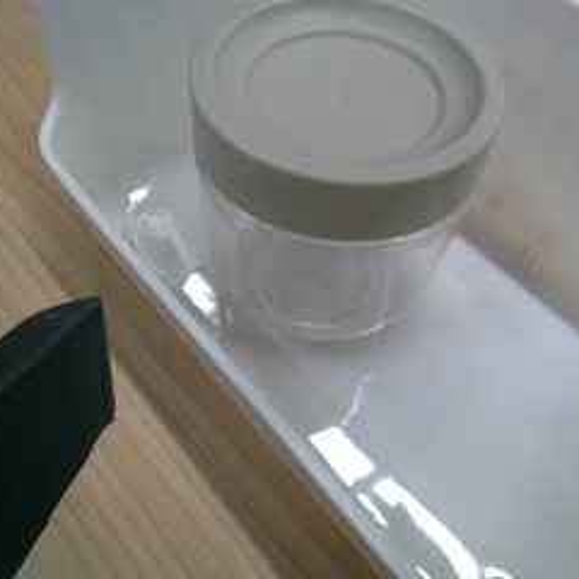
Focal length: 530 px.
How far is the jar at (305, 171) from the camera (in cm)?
12.6
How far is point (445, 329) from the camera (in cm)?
19.3
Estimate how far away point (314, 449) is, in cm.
16.6
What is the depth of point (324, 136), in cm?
12.6
